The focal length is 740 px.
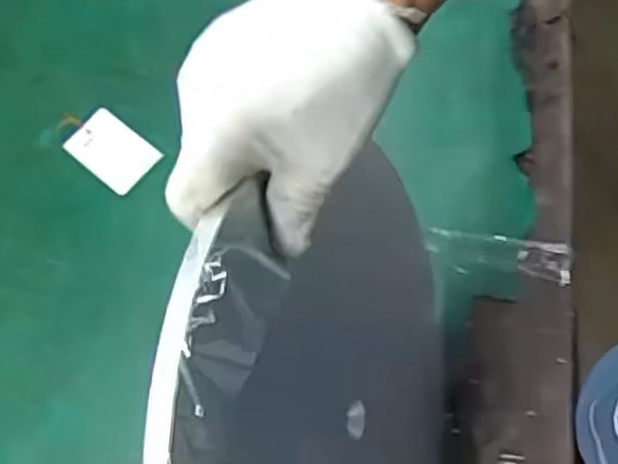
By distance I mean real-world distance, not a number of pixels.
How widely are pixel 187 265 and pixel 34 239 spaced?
0.413 m

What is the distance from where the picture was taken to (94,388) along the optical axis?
0.615 m

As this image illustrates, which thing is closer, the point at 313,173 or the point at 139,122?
the point at 313,173

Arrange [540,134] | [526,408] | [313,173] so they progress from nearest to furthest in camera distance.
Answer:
[313,173] → [526,408] → [540,134]

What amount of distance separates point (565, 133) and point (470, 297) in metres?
0.171

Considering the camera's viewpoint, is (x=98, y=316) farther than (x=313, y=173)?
Yes

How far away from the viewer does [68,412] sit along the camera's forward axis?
0.607 metres

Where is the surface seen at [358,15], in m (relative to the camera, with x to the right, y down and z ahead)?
(0.019, -0.084, 0.285)

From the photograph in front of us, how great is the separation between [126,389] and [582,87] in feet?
3.497

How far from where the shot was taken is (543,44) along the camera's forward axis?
0.669 meters

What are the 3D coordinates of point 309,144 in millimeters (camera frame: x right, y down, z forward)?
(0, -36, 303)

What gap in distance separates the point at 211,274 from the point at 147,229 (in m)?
0.386

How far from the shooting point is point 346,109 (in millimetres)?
300

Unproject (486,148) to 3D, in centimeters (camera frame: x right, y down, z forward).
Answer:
(15.5, -7.3, 64.3)

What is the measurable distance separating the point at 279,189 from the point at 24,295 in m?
0.405

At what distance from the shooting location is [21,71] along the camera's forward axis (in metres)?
0.707

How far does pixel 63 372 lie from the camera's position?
62.2cm

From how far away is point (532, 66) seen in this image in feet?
2.223

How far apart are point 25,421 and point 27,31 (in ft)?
1.230

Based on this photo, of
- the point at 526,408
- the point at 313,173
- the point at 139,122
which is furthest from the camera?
the point at 139,122

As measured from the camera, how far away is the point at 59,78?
709 mm

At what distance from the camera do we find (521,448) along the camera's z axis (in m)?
0.554

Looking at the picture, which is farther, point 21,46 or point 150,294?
point 21,46
